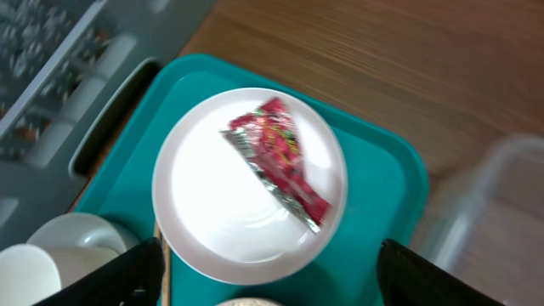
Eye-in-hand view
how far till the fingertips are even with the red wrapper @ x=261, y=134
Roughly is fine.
18 cm

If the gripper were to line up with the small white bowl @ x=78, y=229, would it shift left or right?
Left

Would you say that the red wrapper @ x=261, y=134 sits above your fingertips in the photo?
Yes

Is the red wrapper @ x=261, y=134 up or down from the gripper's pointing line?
Down

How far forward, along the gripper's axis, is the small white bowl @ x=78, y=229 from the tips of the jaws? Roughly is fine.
13 cm

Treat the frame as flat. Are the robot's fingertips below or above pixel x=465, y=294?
Above

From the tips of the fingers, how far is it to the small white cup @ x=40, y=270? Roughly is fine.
21 cm

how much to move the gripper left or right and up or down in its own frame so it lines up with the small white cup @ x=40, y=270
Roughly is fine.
17 cm left, 9 cm down

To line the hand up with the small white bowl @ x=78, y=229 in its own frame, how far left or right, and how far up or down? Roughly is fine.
18 cm left, 10 cm down

